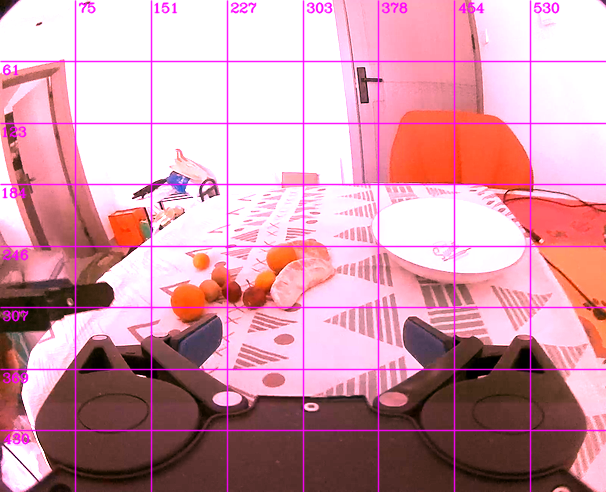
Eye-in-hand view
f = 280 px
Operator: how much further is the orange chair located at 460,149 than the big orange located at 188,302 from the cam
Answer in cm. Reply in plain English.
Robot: It's 48.1cm farther away.
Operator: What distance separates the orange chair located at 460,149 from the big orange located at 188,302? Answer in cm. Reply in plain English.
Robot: That's roughly 86.1cm.
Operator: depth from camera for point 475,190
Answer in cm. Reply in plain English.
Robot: Estimated at 52.6cm.
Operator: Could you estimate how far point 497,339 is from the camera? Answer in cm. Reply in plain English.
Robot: I'd estimate 21.4cm.
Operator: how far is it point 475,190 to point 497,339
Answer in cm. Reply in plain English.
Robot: It comes to 41.7cm.
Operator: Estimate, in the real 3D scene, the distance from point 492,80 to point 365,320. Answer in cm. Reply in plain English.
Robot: About 171.0cm.
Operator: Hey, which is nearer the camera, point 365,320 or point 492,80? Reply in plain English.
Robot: Point 365,320 is nearer the lens.
